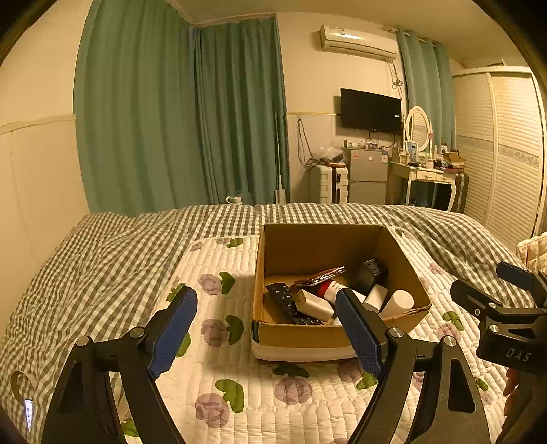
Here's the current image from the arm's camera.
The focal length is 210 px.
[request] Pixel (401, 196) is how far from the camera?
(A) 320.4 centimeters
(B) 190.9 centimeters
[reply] (B)
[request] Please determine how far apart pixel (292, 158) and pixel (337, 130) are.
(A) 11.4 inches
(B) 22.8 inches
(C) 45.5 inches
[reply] (B)
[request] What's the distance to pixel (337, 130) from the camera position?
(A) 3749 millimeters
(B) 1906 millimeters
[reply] (B)
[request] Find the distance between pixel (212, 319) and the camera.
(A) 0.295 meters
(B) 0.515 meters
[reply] (A)
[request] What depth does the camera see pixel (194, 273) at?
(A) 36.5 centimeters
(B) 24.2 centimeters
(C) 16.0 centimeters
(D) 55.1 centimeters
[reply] (A)
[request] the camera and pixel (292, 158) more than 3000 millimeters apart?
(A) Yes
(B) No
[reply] (B)
